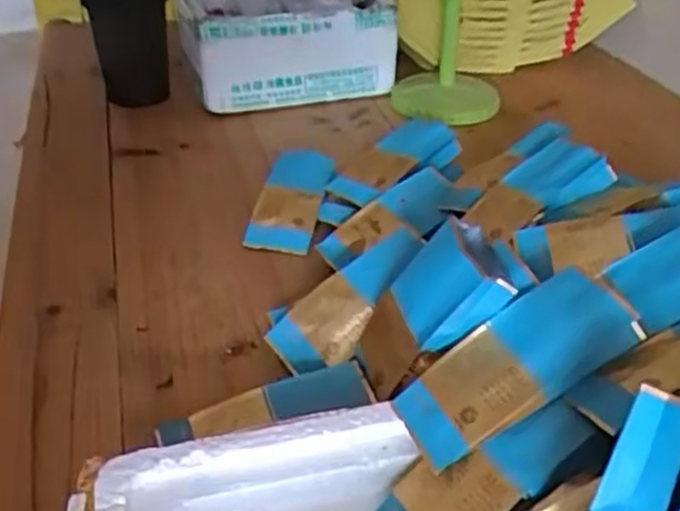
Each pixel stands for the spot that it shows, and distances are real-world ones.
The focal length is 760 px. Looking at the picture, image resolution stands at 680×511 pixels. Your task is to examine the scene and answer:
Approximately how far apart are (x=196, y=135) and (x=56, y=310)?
24.5 cm

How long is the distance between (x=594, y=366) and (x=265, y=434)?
0.173 m

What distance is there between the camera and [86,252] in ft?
2.022

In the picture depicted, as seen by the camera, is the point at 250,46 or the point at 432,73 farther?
the point at 432,73

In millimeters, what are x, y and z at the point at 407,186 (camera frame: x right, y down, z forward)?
(56, -57, 629)

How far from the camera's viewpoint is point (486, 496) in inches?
14.28

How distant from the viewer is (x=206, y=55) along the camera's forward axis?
0.780 m

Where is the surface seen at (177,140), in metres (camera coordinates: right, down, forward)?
(-0.156, -0.110, 0.731)

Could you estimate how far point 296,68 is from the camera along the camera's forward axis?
82.7cm

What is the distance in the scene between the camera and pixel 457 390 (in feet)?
1.300

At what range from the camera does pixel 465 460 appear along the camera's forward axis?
1.235 ft

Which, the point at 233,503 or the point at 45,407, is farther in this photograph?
the point at 45,407

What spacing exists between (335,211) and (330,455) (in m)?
0.280

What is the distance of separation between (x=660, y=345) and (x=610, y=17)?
2.278ft

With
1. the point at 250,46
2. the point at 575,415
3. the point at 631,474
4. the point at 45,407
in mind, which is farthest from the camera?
the point at 250,46

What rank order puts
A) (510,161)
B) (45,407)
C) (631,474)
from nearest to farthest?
(631,474)
(45,407)
(510,161)

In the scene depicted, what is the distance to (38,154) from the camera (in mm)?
736

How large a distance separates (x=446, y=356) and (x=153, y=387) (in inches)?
7.72

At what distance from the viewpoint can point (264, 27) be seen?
2.505 feet

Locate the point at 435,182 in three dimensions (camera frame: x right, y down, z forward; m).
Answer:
(0.077, -0.059, 0.615)

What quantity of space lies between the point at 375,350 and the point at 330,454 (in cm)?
8.0

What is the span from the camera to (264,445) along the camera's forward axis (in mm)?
401

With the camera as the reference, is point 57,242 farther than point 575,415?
Yes
